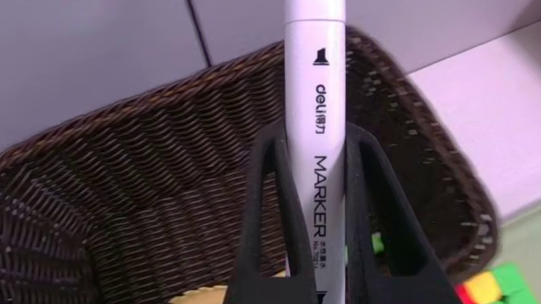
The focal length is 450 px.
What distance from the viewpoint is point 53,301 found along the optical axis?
0.982 feet

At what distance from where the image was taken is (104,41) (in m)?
0.27

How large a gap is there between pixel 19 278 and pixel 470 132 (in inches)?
14.45

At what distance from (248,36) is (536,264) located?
0.27 metres

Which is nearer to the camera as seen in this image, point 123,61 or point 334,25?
point 334,25

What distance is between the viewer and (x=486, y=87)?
0.41m

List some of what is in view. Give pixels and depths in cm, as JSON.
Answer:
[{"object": "dark brown woven wicker basket", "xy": [67, 200], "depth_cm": 34.1}, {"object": "white marker pen", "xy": [315, 111], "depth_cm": 11.1}]

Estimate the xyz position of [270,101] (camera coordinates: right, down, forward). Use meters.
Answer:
(0.000, -0.040, 0.353)

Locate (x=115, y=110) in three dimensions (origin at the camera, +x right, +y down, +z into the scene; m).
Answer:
(-0.107, -0.029, 0.310)

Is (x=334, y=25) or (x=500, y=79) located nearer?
(x=334, y=25)

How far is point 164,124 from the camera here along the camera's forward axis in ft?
1.07

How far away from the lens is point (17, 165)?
30.1 cm

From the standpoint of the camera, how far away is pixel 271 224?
358 millimetres

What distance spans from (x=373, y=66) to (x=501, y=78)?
18.0 centimetres

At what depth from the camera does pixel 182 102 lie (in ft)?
1.05

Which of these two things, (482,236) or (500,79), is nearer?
(482,236)

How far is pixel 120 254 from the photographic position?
360 millimetres

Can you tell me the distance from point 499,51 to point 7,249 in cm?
45.0
